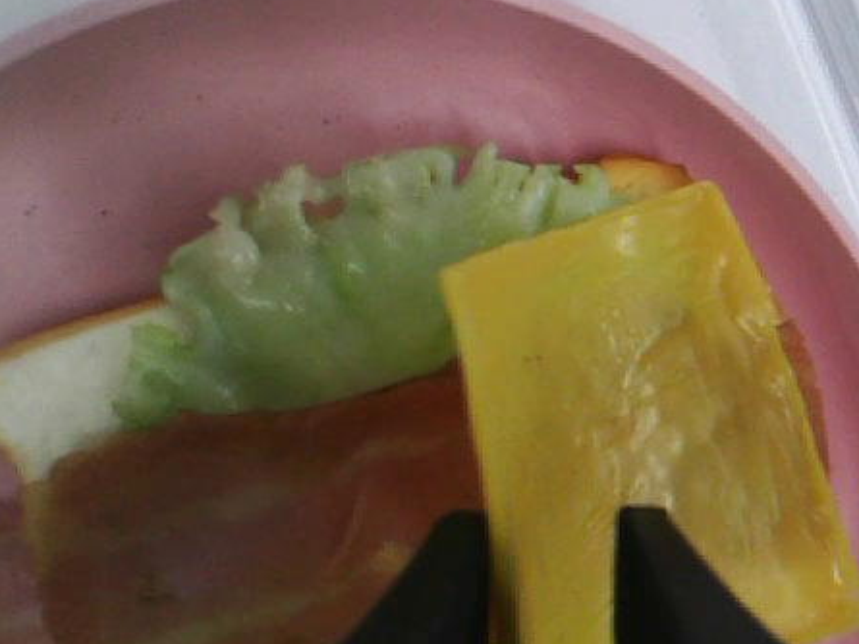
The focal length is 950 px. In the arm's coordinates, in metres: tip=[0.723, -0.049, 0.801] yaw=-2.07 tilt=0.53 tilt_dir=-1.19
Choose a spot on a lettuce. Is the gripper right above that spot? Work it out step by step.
Lettuce: pixel (305, 301)
Going straight down, the gripper lands at: (545, 576)
Offset right in the picture ≈ -0.025 m
Offset up in the picture ≈ 0.036 m
Picture right, in the arm's axes = (cos(yaw), sin(yaw)) = (cos(-2.07), sin(-2.07)) = (-0.479, -0.878)
Picture up, in the arm's axes = (-sin(yaw), cos(yaw)) = (0.878, -0.479)
Move = offset right · picture right + offset up · picture up = -0.025 · (-0.479, -0.878) + 0.036 · (0.878, -0.479) = (0.044, 0.005) m
New position = tip + move = (0.723, -0.049) + (0.044, 0.005) = (0.767, -0.044) m
Distance to move = √(0.044² + 0.005²) = 0.044 m
Lined up (within 0.02 m)? 0.044 ≥ 0.02, so no
